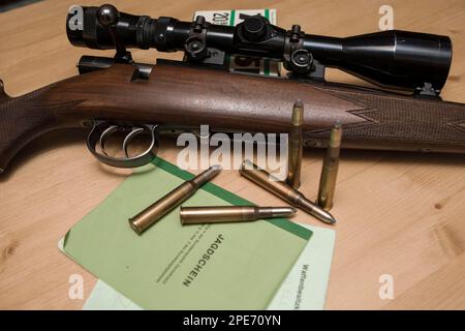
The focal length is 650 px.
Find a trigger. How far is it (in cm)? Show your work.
Pixel: (130, 139)
Edges: (123, 150), (138, 127)
Size in the image = √((138 - 123)² + (150 - 127)²) = 27 px
Physical size ≈ 2.3 cm
Distance = focal length × physical size / size in the image = 650 × 2.3 / 27 = 55.4 cm
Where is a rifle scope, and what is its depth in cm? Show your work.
Pixel: (277, 42)
Edges: (66, 24), (451, 61)
Size in the image = √((451 - 66)² + (61 - 24)²) = 387 px
Physical size ≈ 30.9 cm
Distance = focal length × physical size / size in the image = 650 × 30.9 / 387 = 51.9 cm
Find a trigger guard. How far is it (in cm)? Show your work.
Pixel: (118, 160)
Edges: (87, 141), (156, 151)
Size in the image = √((156 - 87)² + (151 - 141)²) = 70 px
Physical size ≈ 5.8 cm
Distance = focal length × physical size / size in the image = 650 × 5.8 / 70 = 53.9 cm
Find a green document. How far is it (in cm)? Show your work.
Pixel: (184, 249)
Edges: (70, 231), (291, 266)
Size in the image = √((291 - 70)² + (266 - 231)²) = 224 px
Physical size ≈ 17.3 cm
Distance = focal length × physical size / size in the image = 650 × 17.3 / 224 = 50.2 cm
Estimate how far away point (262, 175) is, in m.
0.533
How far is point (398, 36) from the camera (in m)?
0.509
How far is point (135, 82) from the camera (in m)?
0.520
